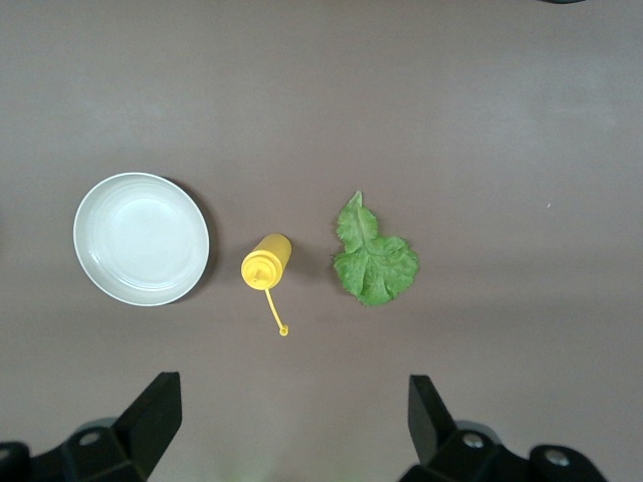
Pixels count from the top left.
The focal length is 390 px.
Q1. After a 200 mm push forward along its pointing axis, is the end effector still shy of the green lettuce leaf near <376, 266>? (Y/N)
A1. Y

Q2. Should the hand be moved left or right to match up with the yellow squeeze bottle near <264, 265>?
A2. left

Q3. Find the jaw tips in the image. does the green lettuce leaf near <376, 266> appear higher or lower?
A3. higher

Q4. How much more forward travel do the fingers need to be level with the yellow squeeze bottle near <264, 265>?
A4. 275 mm

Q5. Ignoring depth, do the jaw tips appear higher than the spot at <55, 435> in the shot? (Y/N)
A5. Y

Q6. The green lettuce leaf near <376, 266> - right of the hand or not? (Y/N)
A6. Y

